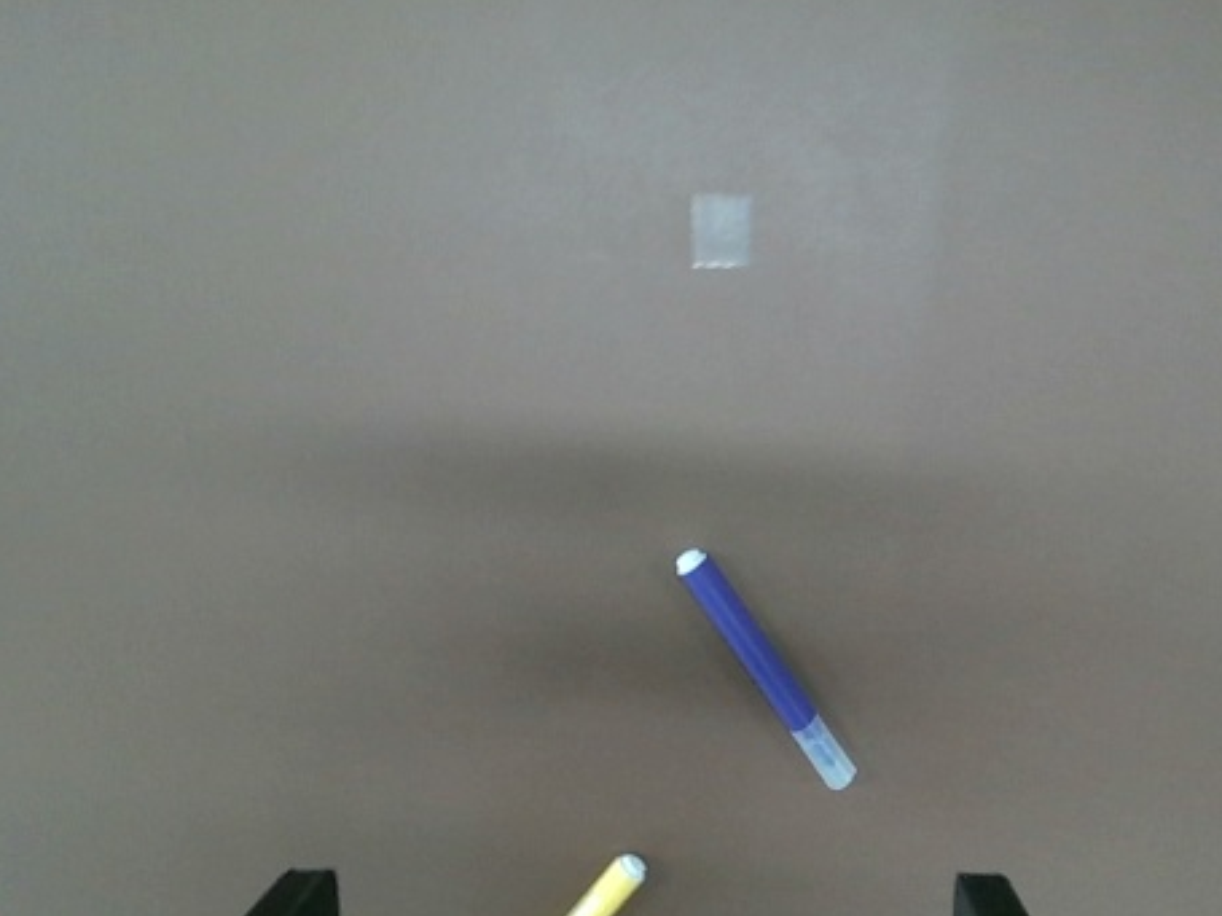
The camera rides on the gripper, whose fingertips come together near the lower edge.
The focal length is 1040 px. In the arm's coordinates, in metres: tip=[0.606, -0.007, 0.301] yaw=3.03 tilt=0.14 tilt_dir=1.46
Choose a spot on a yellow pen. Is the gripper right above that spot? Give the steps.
Yellow pen: pixel (627, 874)
Where the gripper would land: (690, 488)
Offset right in the picture ≈ -0.035 m
Offset up in the picture ≈ -0.183 m
Picture right, in the arm's axes = (cos(yaw), sin(yaw)) = (cos(3.03), sin(3.03)) = (-0.994, 0.111)
Picture up, in the arm's axes = (-sin(yaw), cos(yaw)) = (-0.111, -0.994)
Move = offset right × picture right + offset up × picture up = -0.035 × (-0.994, 0.111) + (-0.183) × (-0.111, -0.994) = (0.055, 0.178) m
New position = tip + move = (0.606, -0.007) + (0.055, 0.178) = (0.661, 0.171) m
Length of the move = √(0.055² + 0.178²) = 0.186 m
Lined up (within 0.02 m)? 0.186 ≥ 0.02, so no
